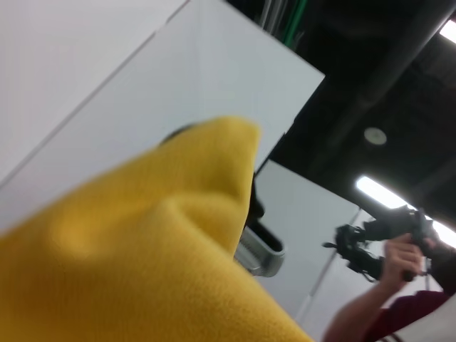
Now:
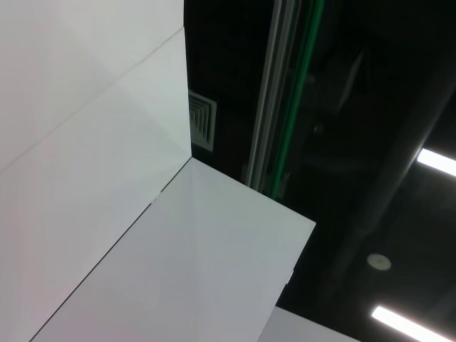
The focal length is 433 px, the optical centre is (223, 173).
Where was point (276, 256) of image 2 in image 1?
[278, 104]
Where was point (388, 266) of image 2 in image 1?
[384, 141]
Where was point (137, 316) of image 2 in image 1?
[137, 144]
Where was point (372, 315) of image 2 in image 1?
[357, 184]
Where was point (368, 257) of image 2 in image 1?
[366, 130]
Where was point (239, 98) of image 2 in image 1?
out of view
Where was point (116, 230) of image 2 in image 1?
[118, 57]
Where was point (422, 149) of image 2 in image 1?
[448, 21]
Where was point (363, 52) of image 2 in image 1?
out of view
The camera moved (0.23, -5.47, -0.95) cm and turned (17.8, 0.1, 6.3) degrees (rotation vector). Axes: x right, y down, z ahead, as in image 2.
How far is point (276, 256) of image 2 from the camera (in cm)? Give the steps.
Same point in image 1: (278, 104)
Lens distortion: small
With the camera's turn undone = (278, 104) rotated by (-17.8, -0.1, -6.3) degrees = (277, 234)
Shift in y = 234 - 256 = -22 px
Pixels from centre = 234 - 173 = 61 px
Depth = (focal length × move down - pixels from centre × move ahead) / shift = (433 × (-5.47) - 61 × (-0.95)) / (-22) = (-2368.51 - (-57.95)) / (-22) = -2310.56 / (-22) = 105.0 cm
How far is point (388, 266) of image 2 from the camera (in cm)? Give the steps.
Same point in image 1: (384, 141)
Lens distortion: small
With the camera's turn undone = (384, 141) rotated by (-17.8, -0.1, -6.3) degrees = (389, 259)
Shift in y = 259 - 266 = -7 px, too small to triangulate
Depth ≈ 334.5 cm
